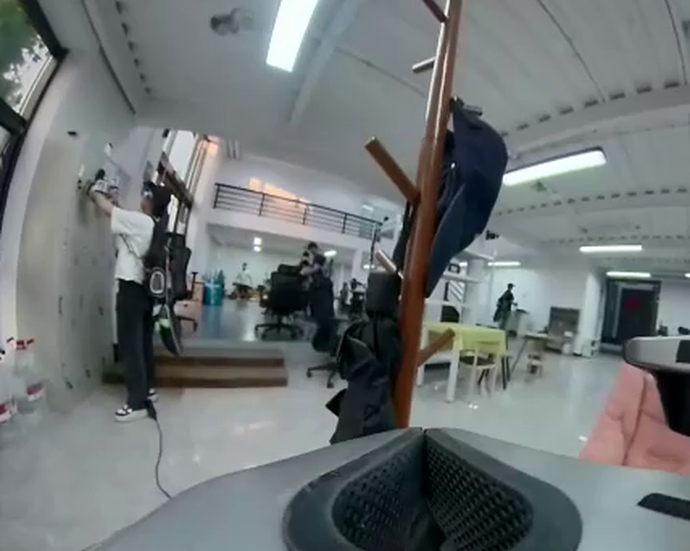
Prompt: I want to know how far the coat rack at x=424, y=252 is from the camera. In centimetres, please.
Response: 27.5 cm

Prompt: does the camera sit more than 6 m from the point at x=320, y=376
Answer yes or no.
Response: no

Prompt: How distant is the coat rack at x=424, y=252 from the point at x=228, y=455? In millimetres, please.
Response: 1685 mm

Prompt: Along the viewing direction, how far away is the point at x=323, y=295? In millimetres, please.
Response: 2749 mm

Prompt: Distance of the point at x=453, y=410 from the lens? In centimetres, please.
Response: 186.4 cm

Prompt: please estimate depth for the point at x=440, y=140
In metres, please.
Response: 0.289 m

